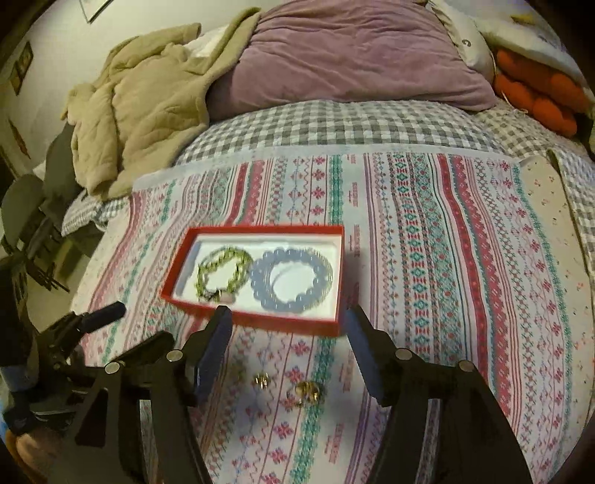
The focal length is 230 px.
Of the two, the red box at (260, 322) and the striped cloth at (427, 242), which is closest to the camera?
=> red box
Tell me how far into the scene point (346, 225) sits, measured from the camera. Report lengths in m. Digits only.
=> 0.278
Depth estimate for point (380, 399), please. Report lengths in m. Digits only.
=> 0.063
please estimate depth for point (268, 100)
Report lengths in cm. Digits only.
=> 49.5
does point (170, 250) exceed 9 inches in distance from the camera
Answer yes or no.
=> yes
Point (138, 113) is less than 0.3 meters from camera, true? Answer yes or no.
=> no
